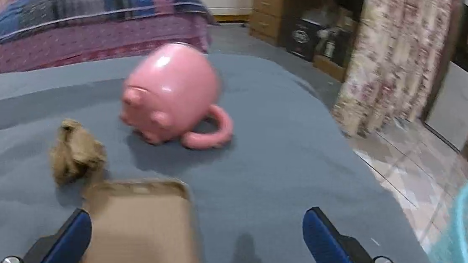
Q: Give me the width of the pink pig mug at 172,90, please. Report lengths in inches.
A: Around 3.3 inches.
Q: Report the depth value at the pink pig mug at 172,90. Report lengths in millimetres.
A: Around 205 millimetres.
